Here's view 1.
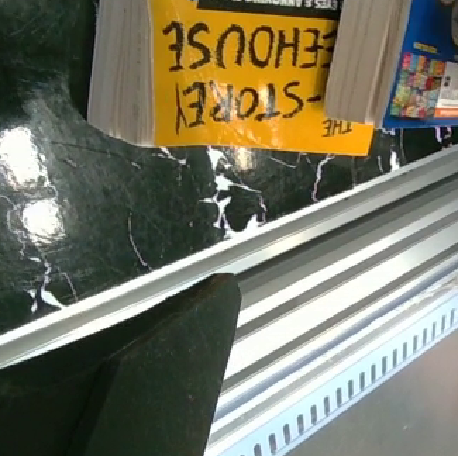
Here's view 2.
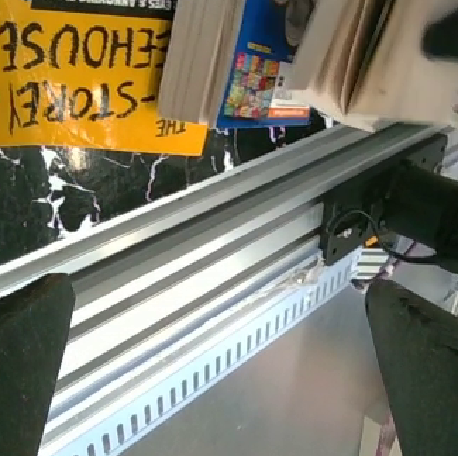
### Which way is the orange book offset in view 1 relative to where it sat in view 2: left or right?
right

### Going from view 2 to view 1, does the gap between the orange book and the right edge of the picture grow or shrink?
shrink

